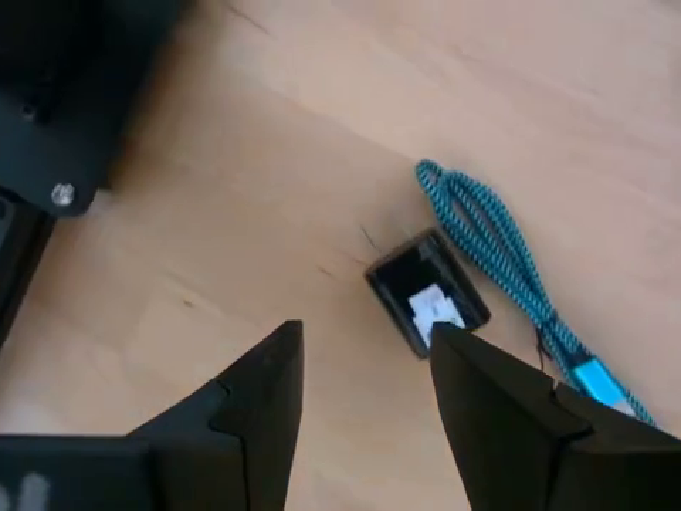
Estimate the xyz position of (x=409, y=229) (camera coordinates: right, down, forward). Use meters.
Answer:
(0.028, -0.011, 0.191)

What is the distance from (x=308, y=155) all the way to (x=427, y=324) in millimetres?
83

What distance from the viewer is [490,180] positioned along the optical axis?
187 mm

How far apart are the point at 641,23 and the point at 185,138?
184 millimetres

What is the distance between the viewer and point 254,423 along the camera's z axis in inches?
2.40

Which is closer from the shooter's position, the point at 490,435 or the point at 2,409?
the point at 490,435

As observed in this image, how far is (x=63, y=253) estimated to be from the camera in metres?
0.204

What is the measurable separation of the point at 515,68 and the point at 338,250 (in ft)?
0.326

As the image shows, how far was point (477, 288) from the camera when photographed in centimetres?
19.0

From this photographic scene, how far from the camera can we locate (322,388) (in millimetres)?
200

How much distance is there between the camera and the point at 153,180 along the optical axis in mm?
198

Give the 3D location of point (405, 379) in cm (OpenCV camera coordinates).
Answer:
(2.7, 5.3, 19.7)

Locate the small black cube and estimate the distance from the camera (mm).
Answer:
[429, 295], 176 mm

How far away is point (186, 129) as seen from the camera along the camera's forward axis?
195 millimetres

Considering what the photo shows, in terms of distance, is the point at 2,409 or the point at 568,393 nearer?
the point at 568,393

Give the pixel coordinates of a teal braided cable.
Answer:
[497,256]

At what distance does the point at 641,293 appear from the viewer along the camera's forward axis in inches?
7.35

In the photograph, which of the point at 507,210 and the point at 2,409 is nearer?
the point at 507,210

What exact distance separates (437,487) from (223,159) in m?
0.169
